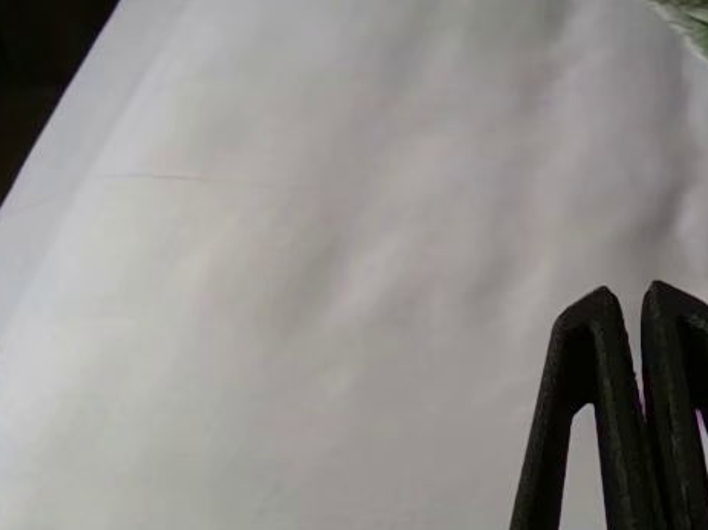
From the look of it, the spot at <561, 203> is 39.0 cm from the camera.
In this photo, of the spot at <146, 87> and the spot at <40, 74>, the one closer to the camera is the spot at <146, 87>.
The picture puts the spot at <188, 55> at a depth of 44.4 cm.
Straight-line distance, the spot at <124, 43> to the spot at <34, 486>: 21.2 cm.
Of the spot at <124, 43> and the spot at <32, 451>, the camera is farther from the spot at <124, 43>.
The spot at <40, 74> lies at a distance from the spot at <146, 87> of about 106.3 cm.
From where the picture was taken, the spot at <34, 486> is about 30.7 cm away.
